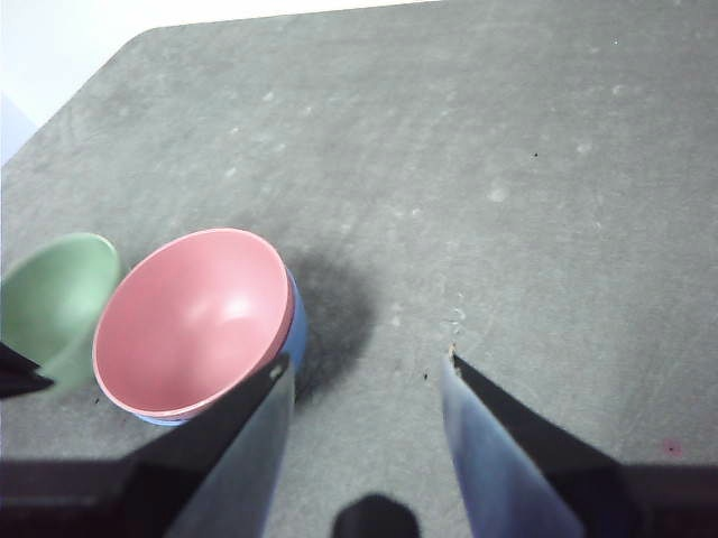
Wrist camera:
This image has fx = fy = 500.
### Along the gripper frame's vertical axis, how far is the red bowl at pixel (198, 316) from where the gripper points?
It's 4.9 in down.

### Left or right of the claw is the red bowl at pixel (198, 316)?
I'd say left.

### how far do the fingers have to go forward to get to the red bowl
Still 10.9 in.

